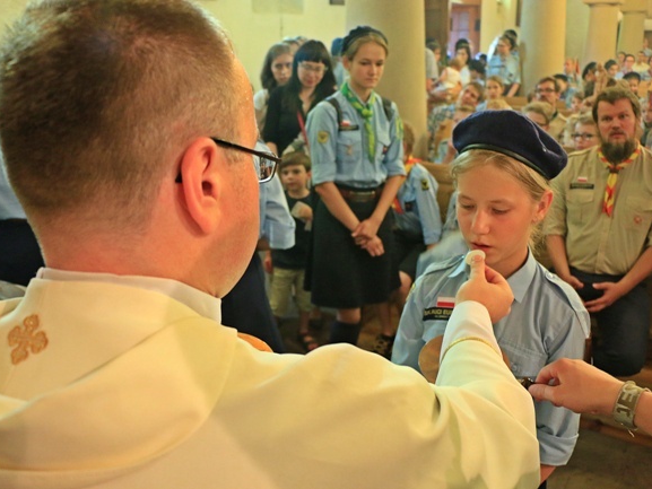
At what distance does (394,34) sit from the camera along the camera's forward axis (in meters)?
6.20

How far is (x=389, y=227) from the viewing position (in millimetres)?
3898

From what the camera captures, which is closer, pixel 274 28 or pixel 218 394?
pixel 218 394

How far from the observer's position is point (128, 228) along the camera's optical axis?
0.87 m

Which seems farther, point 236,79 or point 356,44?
point 356,44

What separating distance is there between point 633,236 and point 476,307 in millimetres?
2671

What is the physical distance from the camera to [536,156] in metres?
1.83

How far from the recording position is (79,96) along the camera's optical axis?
0.82 metres

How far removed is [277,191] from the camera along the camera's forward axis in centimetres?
336

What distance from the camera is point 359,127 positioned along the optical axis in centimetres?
374

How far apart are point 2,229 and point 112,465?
8.33 ft

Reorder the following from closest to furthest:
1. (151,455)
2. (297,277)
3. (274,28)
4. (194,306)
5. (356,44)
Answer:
(151,455), (194,306), (356,44), (297,277), (274,28)

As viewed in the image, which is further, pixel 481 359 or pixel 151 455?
pixel 481 359

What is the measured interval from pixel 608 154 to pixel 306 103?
222 cm

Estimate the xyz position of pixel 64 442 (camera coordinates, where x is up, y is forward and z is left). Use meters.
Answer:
(-0.23, 0.77, 0.30)

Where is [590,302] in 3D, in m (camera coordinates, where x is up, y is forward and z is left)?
(-0.30, 3.46, -1.39)

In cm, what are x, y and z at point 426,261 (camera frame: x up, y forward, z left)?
(-10, 405, -62)

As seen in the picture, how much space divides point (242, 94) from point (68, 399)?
0.48 m

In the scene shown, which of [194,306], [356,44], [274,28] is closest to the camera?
[194,306]

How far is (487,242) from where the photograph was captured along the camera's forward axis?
1848 mm

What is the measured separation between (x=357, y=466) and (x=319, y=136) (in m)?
2.97

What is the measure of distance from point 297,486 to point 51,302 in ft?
1.28

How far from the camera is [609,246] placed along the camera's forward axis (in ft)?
11.6
